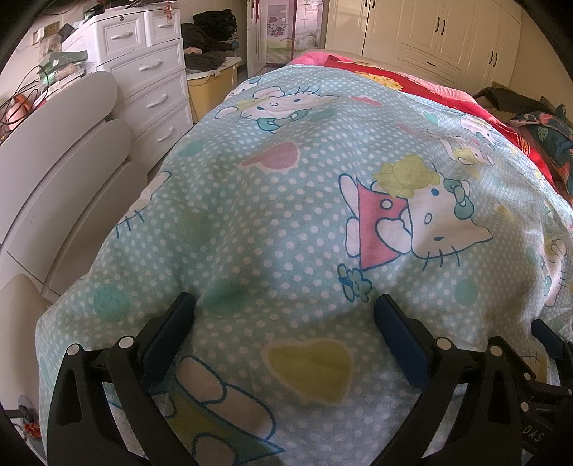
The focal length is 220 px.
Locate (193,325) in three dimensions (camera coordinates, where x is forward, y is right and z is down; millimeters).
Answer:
(93, -44, 43)

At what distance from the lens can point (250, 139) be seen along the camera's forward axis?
15.0cm

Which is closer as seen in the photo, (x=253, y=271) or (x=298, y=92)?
(x=253, y=271)

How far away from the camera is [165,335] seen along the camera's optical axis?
7.4 cm

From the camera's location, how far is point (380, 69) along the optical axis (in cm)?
36.5

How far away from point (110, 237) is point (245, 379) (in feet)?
0.378

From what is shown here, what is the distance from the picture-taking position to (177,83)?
0.799 m

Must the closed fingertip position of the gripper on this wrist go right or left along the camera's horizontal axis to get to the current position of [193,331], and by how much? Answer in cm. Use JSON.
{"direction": "left", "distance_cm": 4.2}

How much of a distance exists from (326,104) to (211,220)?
0.132 m

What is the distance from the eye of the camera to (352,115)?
0.493 ft

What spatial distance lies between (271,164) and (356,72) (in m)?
0.320

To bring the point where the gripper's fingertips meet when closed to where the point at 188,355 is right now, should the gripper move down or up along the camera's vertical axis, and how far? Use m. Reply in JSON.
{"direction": "down", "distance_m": 0.019}

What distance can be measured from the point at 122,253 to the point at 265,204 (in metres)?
0.090

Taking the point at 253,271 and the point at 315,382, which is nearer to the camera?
the point at 315,382

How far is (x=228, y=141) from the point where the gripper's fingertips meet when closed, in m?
0.114

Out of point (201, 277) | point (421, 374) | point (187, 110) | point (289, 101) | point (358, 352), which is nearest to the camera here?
point (421, 374)

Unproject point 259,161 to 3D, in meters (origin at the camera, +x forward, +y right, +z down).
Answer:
(0.123, -0.015, -0.043)

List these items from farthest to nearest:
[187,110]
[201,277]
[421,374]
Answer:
1. [187,110]
2. [201,277]
3. [421,374]

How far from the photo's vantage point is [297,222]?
0.343ft

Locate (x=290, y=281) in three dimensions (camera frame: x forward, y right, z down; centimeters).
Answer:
(9.5, 0.2, 2.0)

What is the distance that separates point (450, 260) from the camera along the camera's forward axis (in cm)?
9.6

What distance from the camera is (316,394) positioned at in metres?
0.071

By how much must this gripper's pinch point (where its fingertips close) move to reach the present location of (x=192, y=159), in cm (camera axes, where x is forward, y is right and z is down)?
(0.9, -6.6, -8.9)

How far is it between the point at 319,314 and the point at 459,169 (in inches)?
6.59

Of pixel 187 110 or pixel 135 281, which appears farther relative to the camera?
pixel 187 110

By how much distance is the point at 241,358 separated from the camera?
3.10 inches

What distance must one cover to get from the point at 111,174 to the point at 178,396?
0.765 metres
